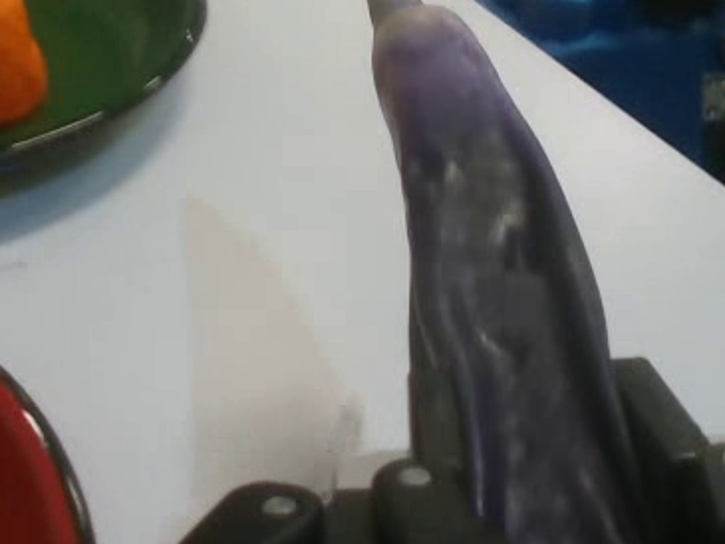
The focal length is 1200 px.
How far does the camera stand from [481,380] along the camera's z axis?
174 mm

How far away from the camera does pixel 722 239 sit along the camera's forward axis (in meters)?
0.399

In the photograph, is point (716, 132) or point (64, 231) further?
point (716, 132)

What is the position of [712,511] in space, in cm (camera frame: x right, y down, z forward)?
(3.6, 2.5, 12.9)

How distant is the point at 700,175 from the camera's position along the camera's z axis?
1.399 ft

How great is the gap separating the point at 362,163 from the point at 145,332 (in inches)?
4.40

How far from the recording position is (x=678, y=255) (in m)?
0.391

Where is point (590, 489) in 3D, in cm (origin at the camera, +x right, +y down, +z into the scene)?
(3.0, 2.9, 16.3)

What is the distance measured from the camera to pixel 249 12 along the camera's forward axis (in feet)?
1.634

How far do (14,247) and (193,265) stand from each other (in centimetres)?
5.6

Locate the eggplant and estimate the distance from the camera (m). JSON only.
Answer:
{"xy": [503, 350], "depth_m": 0.177}

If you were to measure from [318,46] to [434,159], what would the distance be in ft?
0.953

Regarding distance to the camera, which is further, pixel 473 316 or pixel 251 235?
pixel 251 235

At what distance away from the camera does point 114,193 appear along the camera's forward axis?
39.4 cm

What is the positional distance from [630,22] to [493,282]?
2.891ft

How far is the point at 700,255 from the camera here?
1.285 ft

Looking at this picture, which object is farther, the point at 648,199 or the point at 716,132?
the point at 716,132

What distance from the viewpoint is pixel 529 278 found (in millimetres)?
185
